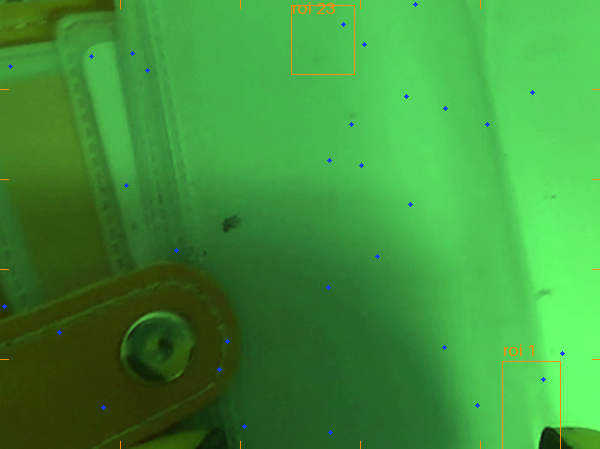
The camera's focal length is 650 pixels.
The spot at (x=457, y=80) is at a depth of 103 mm.
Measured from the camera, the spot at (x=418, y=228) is 99 mm away.
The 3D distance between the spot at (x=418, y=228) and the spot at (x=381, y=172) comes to 11 mm.
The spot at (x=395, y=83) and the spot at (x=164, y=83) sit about 34 mm from each other.
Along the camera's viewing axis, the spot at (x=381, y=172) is 97 mm out.
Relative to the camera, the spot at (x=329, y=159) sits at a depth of 96 mm.
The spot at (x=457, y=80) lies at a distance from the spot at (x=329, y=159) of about 26 mm.
